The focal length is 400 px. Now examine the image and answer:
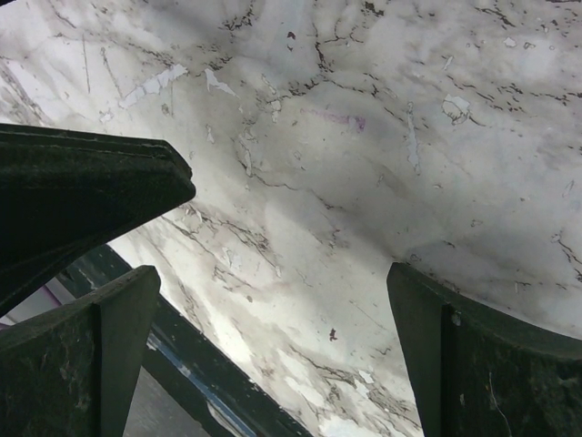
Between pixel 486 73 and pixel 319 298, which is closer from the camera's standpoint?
pixel 486 73

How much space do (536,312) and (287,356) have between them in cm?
13.6

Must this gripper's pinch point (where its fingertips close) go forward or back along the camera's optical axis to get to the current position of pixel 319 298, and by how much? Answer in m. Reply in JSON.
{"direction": "forward", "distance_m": 0.039}

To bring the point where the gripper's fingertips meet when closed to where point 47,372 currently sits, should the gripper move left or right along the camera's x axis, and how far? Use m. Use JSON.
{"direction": "left", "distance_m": 0.042}

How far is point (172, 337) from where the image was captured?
31.1 cm

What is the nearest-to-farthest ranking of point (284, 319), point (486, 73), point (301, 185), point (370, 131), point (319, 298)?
point (486, 73)
point (370, 131)
point (301, 185)
point (319, 298)
point (284, 319)

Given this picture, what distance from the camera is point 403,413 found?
0.621 ft

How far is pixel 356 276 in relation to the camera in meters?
0.169

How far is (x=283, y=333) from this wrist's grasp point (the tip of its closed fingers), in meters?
0.082

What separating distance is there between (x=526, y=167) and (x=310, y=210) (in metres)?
0.082

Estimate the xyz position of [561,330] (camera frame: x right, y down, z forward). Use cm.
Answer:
(8.8, 3.7, 12.7)

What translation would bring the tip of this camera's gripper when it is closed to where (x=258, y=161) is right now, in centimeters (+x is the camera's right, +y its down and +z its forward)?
(-0.6, -4.4, 2.4)

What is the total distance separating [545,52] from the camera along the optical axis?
9.9 cm

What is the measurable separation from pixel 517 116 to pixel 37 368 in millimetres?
131

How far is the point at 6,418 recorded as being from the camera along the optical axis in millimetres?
68

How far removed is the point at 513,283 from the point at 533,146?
4.7 cm

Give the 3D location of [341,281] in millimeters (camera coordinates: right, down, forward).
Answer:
(22, 28, 175)

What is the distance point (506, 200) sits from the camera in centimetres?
12.0

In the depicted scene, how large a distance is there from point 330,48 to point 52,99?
0.698 feet

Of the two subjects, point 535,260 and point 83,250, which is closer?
point 83,250

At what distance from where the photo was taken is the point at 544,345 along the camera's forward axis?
70mm

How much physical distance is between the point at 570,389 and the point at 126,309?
4.33 inches

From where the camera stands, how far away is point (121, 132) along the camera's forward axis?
226 mm

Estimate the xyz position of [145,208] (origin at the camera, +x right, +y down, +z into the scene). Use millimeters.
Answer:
(-28, -2, 77)

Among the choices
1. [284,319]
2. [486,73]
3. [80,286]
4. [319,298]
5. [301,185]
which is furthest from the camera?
[80,286]

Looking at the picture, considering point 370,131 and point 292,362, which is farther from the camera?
point 292,362

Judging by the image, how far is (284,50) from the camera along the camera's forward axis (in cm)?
14.3
